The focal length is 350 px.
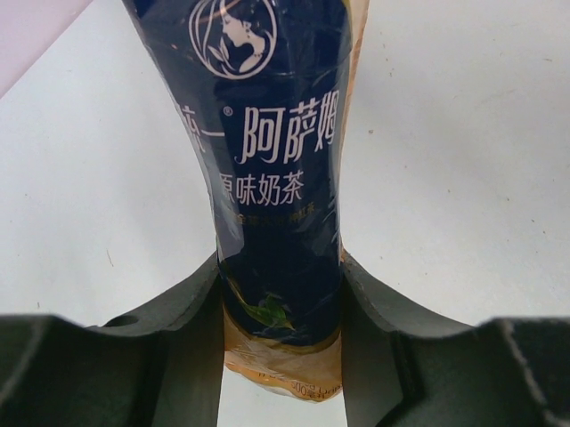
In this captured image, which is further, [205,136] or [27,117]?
[27,117]

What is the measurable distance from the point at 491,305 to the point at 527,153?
12.2cm

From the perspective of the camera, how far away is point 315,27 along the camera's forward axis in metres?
0.07

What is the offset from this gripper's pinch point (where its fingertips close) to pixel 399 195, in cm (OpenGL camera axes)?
(9.9, 3.6, -15.3)

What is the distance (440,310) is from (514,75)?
0.20 metres

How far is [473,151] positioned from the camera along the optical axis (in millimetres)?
284

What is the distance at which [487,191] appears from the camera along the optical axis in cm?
27.5

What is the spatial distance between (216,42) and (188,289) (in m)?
0.07

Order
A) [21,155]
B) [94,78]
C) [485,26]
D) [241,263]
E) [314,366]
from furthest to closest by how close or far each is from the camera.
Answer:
[21,155]
[94,78]
[485,26]
[314,366]
[241,263]

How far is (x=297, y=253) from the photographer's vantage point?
0.10 meters

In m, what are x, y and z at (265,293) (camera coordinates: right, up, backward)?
(-0.007, -0.023, -0.105)

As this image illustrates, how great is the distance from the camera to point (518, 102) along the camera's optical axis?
27.7 centimetres

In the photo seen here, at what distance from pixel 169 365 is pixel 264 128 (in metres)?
0.05

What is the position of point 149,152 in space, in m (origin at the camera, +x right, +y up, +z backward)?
(-0.171, 0.079, -0.428)

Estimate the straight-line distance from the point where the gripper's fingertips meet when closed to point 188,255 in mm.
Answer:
254

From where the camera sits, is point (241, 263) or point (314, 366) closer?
point (241, 263)

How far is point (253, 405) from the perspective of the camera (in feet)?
1.06

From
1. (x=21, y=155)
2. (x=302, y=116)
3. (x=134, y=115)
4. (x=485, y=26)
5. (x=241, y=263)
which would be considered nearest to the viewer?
(x=302, y=116)

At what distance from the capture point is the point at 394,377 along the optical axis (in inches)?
2.57

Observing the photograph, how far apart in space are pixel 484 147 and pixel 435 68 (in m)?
0.09

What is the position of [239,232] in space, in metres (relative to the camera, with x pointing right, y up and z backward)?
(-0.013, -0.004, -0.094)

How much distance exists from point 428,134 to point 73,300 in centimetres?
45.3

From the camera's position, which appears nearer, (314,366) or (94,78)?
(314,366)

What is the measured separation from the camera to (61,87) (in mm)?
523

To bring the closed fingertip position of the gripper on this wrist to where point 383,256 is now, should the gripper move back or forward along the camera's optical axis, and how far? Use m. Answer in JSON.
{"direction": "forward", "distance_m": 0.150}

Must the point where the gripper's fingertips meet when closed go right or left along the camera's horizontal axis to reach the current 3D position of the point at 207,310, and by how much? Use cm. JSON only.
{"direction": "left", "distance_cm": 2.2}

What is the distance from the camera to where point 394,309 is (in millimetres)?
85
